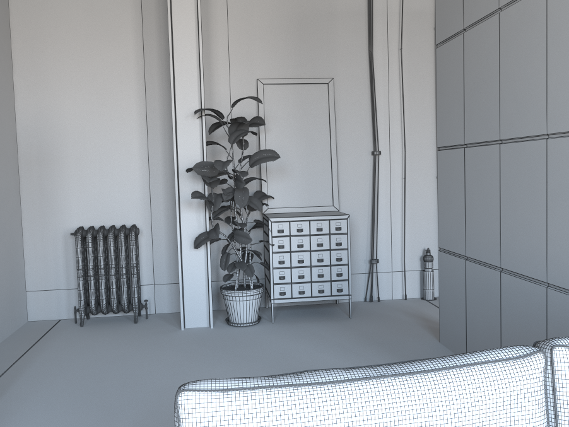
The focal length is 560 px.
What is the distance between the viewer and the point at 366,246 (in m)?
6.17

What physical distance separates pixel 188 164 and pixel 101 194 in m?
1.16

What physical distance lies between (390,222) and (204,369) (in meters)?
2.87

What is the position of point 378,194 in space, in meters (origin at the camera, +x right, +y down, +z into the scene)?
(1.04, -0.21, 6.15)

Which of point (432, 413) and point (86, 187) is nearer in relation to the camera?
point (432, 413)

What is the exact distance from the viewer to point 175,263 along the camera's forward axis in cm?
593

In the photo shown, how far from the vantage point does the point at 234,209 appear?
5388 mm

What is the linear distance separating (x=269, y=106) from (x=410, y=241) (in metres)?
2.16

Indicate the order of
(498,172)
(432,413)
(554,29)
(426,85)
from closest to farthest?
(432,413)
(554,29)
(498,172)
(426,85)

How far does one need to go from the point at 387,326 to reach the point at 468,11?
281cm

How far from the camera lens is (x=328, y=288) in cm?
546

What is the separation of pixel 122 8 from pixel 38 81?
1.12m

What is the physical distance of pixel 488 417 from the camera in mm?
1484

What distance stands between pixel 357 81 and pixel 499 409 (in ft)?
16.2

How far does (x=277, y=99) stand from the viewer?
232 inches

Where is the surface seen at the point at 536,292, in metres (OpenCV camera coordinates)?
(1.44, 0.45, 3.21)

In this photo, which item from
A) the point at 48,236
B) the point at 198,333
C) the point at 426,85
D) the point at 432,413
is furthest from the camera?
the point at 426,85

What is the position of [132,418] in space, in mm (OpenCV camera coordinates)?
(-915, 1236, 3390)

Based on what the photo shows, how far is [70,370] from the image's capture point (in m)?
4.27

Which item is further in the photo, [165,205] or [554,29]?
[165,205]

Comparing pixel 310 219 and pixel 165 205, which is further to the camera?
pixel 165 205

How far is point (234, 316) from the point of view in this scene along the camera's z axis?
5.32 m

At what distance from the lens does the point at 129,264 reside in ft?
18.9
